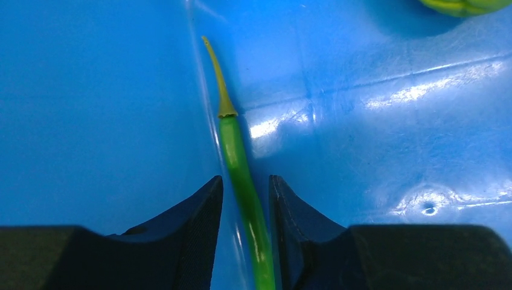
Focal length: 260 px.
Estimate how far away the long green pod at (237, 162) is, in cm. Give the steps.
Real size: about 1.2 cm
Edges: (227, 165), (246, 161)
Size in pixels = sqrt((246 - 227)^2 + (165 - 161)^2) = 19 px
Distance = focal length * real size / size in pixels = 260 * 1.2 / 19 = 16.4 cm
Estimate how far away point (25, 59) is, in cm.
8.2
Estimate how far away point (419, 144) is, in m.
0.14
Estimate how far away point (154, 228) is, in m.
0.07
